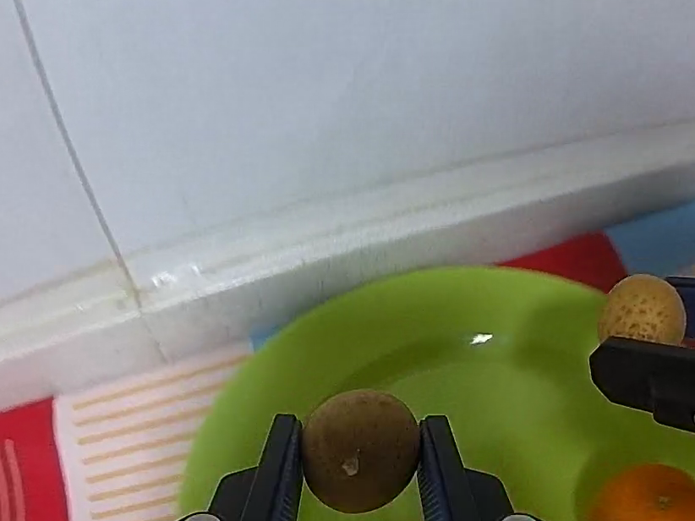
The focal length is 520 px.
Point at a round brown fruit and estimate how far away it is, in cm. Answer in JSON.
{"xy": [360, 457], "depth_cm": 10.3}
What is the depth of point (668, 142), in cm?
26.0
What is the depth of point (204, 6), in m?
0.149
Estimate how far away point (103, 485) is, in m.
0.192
